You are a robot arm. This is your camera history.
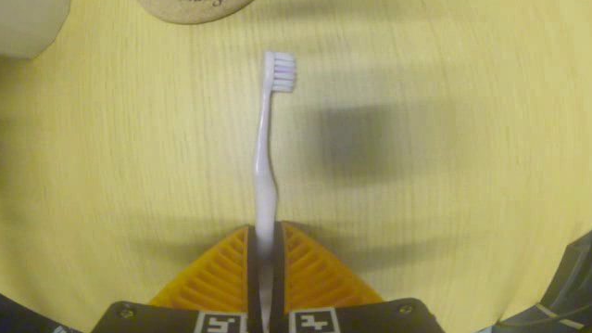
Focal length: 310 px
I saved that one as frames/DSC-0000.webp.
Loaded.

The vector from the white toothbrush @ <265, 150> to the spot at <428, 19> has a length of 12 centimetres.
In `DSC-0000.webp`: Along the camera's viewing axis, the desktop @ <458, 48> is 14 centimetres out.
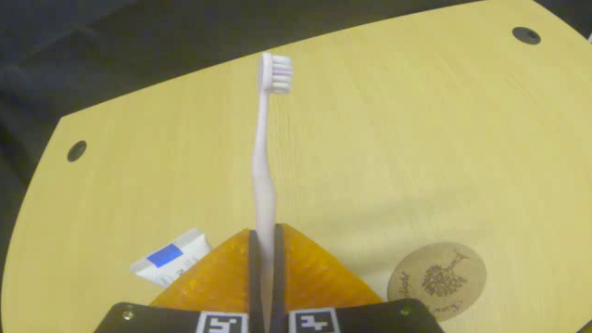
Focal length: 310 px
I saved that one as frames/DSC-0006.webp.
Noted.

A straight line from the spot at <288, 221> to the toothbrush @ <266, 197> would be 16 centimetres long.
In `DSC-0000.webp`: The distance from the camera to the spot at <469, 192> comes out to 15 centimetres.
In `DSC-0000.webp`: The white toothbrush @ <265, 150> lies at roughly 15 centimetres from the camera.
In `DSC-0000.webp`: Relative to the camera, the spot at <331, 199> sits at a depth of 15 centimetres.
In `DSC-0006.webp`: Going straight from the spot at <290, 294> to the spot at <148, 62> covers 60 centimetres.
